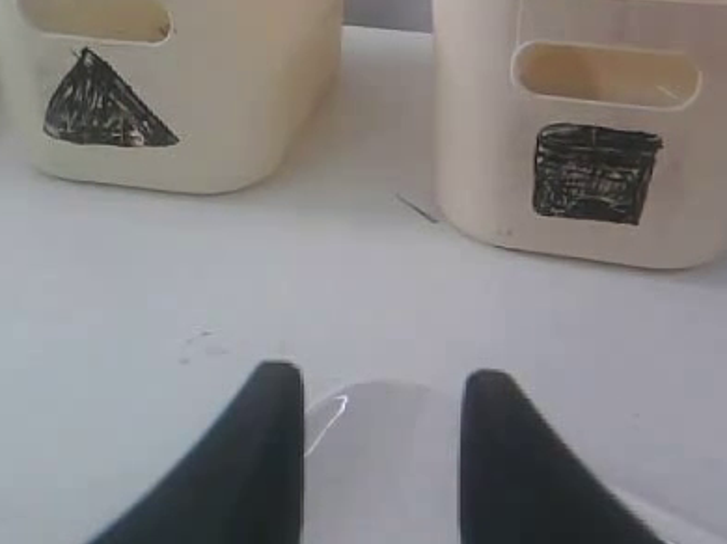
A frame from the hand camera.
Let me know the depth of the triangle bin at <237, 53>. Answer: about 46.5cm
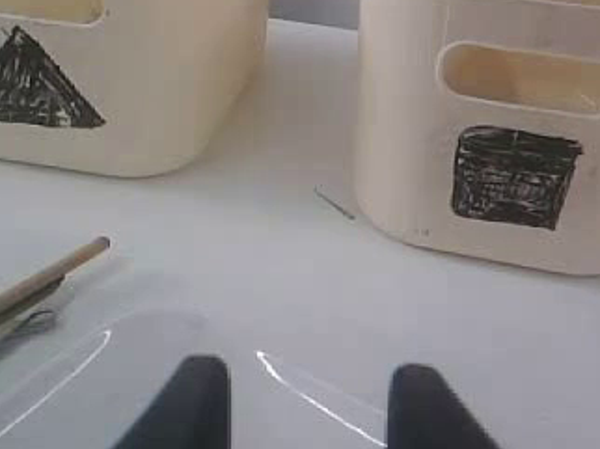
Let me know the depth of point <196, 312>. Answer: about 39.8cm
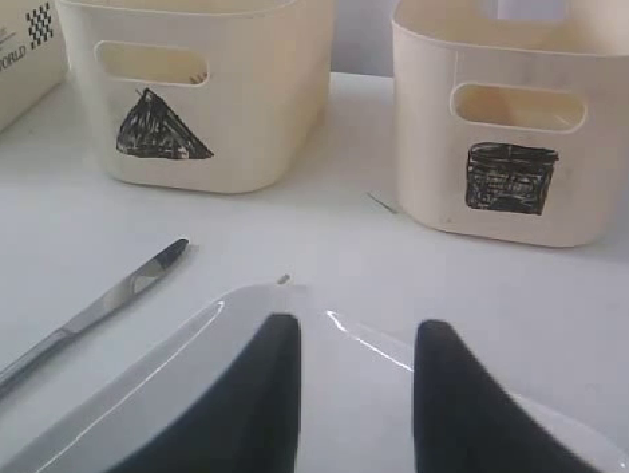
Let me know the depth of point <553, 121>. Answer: about 44.5cm
